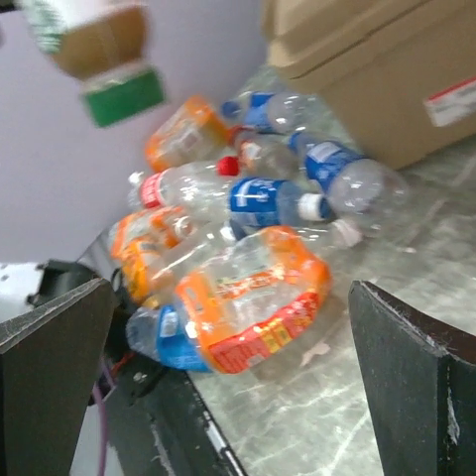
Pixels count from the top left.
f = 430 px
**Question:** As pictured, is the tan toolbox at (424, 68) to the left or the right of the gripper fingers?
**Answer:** Right

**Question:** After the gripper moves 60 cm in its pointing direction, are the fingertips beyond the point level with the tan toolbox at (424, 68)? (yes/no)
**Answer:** Yes

